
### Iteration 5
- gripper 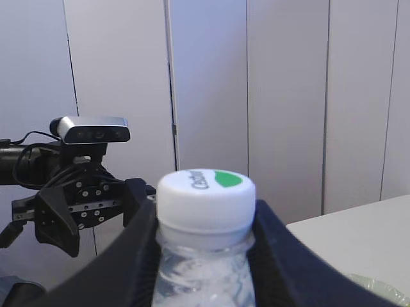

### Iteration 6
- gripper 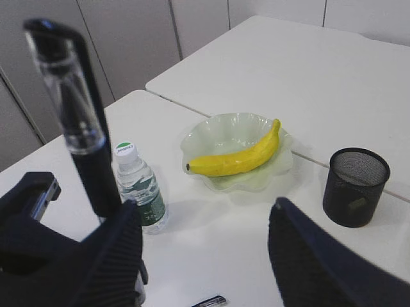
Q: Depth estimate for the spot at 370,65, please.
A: About 3 ft
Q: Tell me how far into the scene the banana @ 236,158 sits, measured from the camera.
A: About 2 ft
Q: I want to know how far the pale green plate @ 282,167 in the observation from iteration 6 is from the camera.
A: About 2 ft
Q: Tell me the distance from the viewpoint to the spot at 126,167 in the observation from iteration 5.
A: About 5 ft
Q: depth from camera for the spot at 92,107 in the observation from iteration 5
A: About 4 ft
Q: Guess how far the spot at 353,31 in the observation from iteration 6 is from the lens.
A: About 3 ft
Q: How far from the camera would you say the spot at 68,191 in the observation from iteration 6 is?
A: About 2 ft
